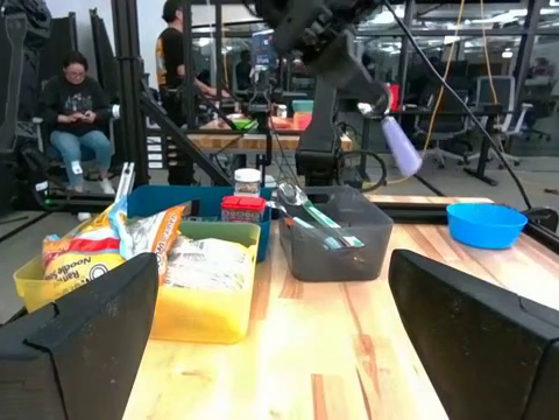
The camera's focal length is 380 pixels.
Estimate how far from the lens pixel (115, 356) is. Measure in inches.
3.0 in.
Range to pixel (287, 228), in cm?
56.7 cm.
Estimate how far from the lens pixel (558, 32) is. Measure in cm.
400.2 cm.
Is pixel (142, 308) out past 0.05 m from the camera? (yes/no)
Yes.
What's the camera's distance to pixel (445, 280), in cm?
9.2 cm.
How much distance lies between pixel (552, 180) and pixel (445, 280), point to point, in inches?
187.3 in.
